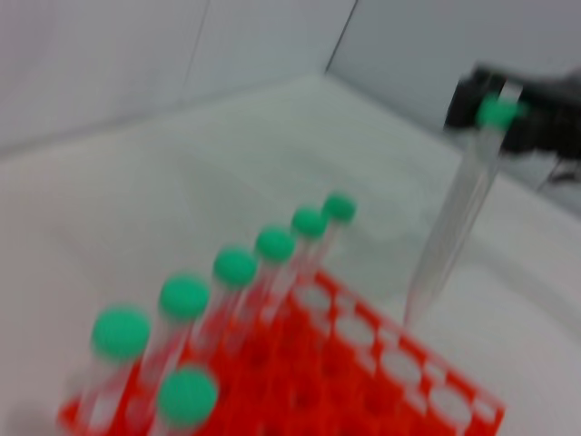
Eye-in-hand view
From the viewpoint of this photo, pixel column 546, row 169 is 80 cm away.
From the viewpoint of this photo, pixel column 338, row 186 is 55 cm away.
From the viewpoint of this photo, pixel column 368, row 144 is 65 cm away.
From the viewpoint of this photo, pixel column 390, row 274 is 47 cm away.
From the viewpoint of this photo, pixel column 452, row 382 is 33 cm away.
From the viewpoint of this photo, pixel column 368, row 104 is 75 cm away.
